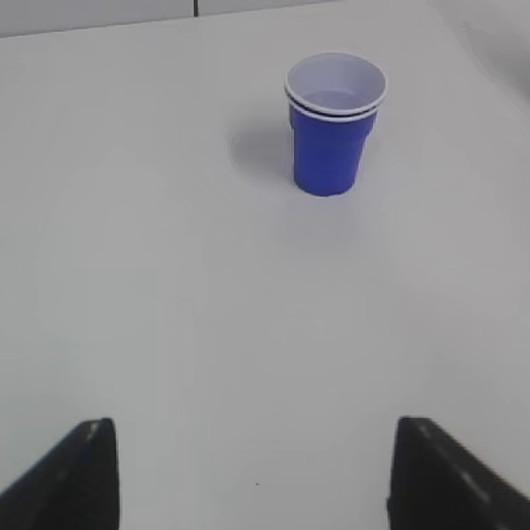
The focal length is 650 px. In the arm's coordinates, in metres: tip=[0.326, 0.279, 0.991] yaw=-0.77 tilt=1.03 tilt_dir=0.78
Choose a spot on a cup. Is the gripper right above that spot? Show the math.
Cup: at (334, 88)
Going straight down, the gripper lands: below the image
Error right in the image ~ 0.070 m
Error up in the image ~ 0.370 m
Image right, in the arm's axes = (cos(yaw), sin(yaw)) = (cos(-0.77), sin(-0.77)) = (0.718, -0.696)
Image up, in the arm's axes = (-sin(yaw), cos(yaw)) = (0.696, 0.718)
Move = error right * image right + error up * image up = 0.070 * (0.718, -0.696) + 0.370 * (0.696, 0.718) = (0.308, 0.217) m
Goal = tip + move = (0.326, 0.279) + (0.308, 0.217) = (0.634, 0.496) m
Length of the move = sqrt(0.308**2 + 0.217**2) = 0.377 m
Lined up (within 0.02 m)? 0.377 >= 0.02, so no
